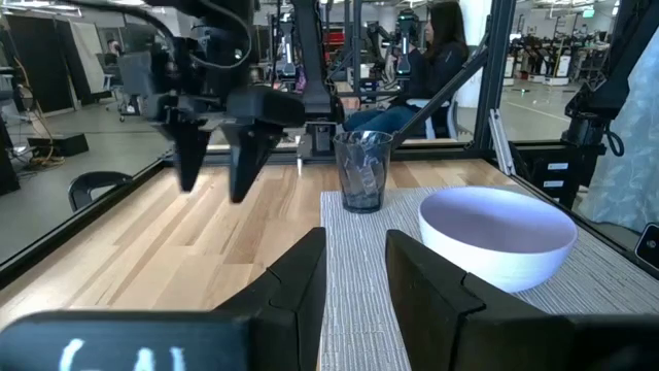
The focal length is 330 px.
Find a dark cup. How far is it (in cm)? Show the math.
Location: (362, 147)
Opposite edges: (362, 132), (362, 212)
Size in pixels = 212 - 132 = 80 px
Physical size: about 13.3 cm
Depth = focal length * physical size / size in pixels = 330 * 13.3 / 80 = 54.9 cm
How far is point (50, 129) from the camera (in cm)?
390.1
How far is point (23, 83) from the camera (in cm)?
359.5
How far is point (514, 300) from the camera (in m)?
0.063
